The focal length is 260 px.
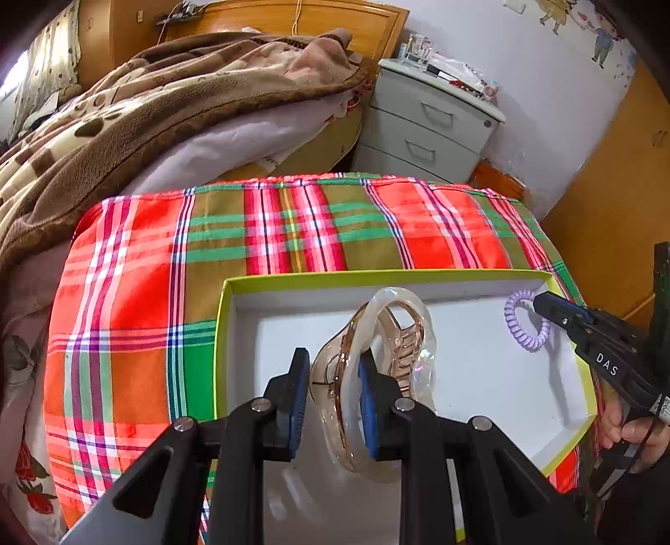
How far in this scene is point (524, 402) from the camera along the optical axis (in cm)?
14.4

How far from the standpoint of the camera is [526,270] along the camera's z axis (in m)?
0.18

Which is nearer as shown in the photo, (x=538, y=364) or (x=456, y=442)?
(x=456, y=442)

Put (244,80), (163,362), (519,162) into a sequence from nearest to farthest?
1. (163,362)
2. (244,80)
3. (519,162)

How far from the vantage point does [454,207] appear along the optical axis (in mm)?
238

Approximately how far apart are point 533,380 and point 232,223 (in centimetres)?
27.1

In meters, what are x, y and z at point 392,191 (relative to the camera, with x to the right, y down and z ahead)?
(0.058, -0.092, 0.227)

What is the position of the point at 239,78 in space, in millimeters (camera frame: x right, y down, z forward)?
(-170, -390, 336)

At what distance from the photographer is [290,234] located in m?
0.18

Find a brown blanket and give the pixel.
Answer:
[146,105]

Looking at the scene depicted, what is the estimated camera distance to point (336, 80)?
1.554ft

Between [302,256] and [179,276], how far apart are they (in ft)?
0.28

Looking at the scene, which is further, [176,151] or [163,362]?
[176,151]

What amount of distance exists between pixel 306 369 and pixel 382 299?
5.0 centimetres

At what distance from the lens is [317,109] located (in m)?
0.45

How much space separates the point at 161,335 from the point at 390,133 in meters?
0.82

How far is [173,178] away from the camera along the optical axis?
0.27 metres

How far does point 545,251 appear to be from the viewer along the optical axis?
0.860ft
